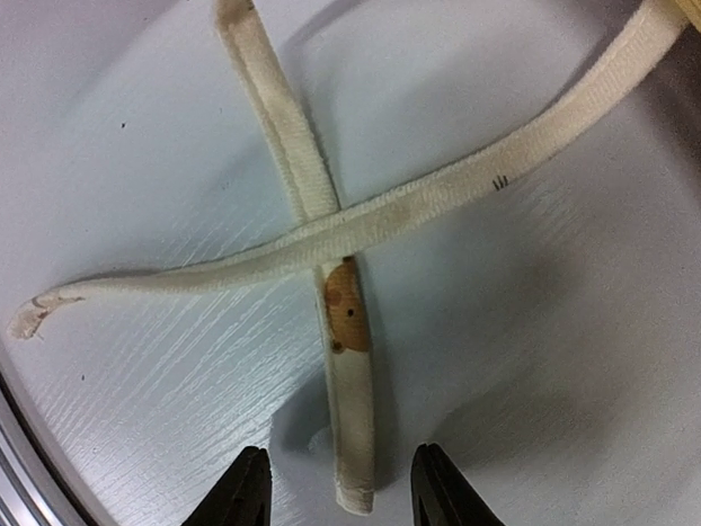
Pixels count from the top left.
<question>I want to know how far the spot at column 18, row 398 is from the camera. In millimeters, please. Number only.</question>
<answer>115</answer>
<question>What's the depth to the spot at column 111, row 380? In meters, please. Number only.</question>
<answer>0.108</answer>
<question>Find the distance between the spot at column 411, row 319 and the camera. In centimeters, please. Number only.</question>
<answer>9.7</answer>
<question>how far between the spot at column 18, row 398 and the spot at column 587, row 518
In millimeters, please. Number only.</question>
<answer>220</answer>
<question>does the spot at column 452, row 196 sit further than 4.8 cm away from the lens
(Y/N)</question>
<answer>Y</answer>
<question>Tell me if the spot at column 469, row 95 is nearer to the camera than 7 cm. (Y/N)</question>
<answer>N</answer>
